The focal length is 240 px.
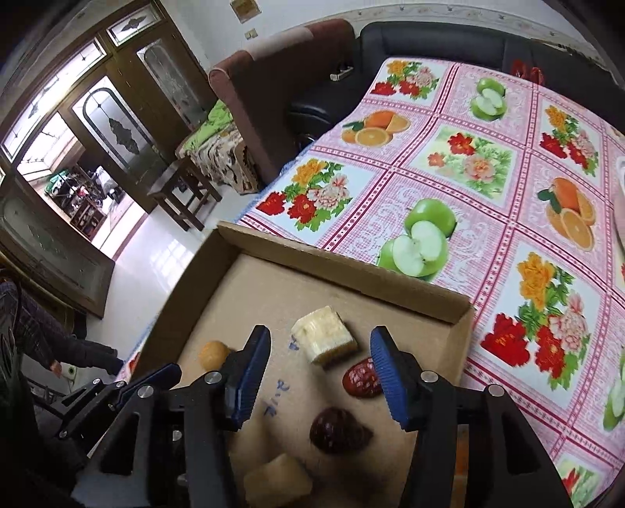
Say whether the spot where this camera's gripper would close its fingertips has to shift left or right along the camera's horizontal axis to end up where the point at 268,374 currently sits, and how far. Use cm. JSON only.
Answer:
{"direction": "left", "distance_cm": 3.7}

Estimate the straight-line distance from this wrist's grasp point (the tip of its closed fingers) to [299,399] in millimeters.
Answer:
52

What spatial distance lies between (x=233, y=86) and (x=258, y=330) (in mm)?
1124

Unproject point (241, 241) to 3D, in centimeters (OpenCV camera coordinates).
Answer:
(-6.4, -2.3, 19.2)

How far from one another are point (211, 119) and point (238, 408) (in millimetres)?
2369

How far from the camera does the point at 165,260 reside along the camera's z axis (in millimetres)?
1689

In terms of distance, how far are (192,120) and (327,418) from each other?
129.55 inches

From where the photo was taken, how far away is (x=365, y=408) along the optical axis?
0.418 feet

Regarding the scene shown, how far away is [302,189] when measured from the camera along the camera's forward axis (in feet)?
0.796

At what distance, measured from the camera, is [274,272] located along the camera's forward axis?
19.6 cm

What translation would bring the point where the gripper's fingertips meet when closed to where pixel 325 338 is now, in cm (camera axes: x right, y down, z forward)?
(0.2, 0.2, 0.2)

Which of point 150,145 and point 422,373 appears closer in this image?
point 422,373

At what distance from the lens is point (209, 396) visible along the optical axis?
0.066 meters

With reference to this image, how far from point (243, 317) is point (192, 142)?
2.161 meters

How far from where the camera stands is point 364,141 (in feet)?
0.808

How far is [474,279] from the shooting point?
146mm

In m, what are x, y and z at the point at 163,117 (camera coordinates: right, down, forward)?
(-1.806, -1.761, 1.938)

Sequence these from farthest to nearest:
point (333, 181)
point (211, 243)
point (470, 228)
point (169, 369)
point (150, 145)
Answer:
point (150, 145), point (333, 181), point (211, 243), point (470, 228), point (169, 369)

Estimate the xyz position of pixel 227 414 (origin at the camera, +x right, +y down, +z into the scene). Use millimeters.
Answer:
(-29, 46, 62)

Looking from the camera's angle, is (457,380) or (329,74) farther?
(329,74)

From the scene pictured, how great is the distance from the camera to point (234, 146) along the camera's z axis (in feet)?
4.273

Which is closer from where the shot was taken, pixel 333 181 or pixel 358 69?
pixel 333 181

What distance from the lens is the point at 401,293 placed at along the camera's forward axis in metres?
0.134

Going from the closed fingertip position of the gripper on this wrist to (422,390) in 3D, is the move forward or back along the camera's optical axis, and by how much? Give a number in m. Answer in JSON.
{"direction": "back", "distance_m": 0.059}

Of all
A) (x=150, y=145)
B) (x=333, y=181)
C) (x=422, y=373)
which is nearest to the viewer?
(x=422, y=373)

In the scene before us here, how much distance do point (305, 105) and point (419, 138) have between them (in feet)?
3.265

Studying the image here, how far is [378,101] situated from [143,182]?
295.7 centimetres
